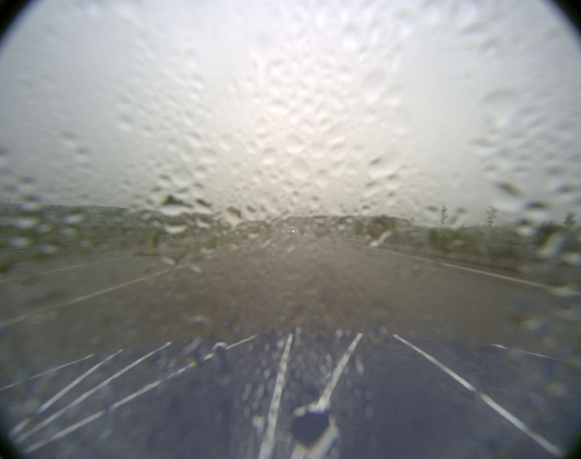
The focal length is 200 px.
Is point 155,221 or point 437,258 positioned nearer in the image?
point 437,258

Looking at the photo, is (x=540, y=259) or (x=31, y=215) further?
(x=31, y=215)

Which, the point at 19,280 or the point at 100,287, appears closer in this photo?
the point at 100,287

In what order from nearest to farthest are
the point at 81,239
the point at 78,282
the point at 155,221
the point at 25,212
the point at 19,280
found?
the point at 78,282
the point at 19,280
the point at 25,212
the point at 81,239
the point at 155,221

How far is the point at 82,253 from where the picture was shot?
16642 millimetres

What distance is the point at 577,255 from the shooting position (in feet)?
18.0

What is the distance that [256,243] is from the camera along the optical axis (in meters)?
26.7

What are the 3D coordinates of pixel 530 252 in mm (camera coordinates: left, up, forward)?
(-7348, -645, 6269)

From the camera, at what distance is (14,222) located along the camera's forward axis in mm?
17675

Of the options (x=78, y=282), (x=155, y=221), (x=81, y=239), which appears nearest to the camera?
(x=78, y=282)

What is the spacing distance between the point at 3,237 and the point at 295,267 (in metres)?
23.4

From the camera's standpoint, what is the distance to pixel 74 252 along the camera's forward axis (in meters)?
16.7

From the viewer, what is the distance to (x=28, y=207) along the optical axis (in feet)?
61.6

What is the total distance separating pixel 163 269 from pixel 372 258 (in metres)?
10.3

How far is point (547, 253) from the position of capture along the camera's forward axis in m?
5.98

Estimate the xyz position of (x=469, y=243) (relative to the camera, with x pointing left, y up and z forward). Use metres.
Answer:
(-7.64, -0.51, 8.79)

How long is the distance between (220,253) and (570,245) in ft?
55.3

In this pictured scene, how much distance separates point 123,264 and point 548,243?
17816 millimetres

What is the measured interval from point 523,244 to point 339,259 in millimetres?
6691

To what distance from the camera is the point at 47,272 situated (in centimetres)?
953

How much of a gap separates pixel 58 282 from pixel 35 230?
19599 millimetres

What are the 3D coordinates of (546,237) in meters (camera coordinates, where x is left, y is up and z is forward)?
(-7.96, -0.19, 6.38)

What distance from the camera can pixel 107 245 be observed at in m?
20.5
